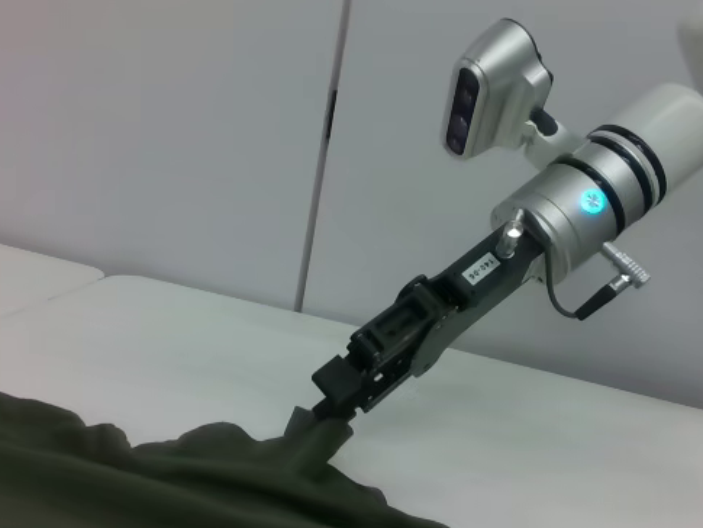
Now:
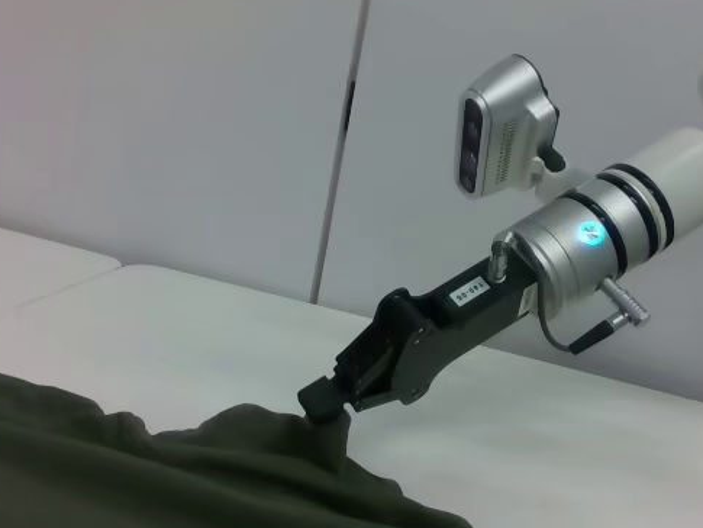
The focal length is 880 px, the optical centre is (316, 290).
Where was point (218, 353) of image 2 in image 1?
[202, 362]
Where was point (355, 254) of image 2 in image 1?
[340, 261]
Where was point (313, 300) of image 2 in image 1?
[298, 309]
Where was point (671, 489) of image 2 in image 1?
[656, 493]
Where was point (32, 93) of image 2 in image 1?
[14, 104]
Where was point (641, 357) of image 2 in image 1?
[625, 361]
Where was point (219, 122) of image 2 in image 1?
[202, 131]
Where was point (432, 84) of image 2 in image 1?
[414, 91]
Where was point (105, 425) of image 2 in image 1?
[86, 438]
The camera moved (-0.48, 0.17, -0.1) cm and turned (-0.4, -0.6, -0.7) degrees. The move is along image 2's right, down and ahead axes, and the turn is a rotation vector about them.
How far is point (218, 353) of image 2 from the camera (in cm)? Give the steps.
Match in image 1: (202, 362)
Lens distortion: small
With the camera's turn undone = (202, 362) rotated by (0.4, 0.6, 0.7) degrees = (211, 354)
Parallax in x = 211 - 218 = -7 px, too small to triangulate
Depth ≈ 65.8 cm
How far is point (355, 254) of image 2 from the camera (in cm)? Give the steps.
Match in image 1: (340, 261)
Lens distortion: small
With the camera's turn undone = (340, 261) rotated by (0.4, 0.6, 0.7) degrees = (350, 255)
Parallax in x = 350 - 355 = -5 px, too small to triangulate
Depth ≈ 80.2 cm
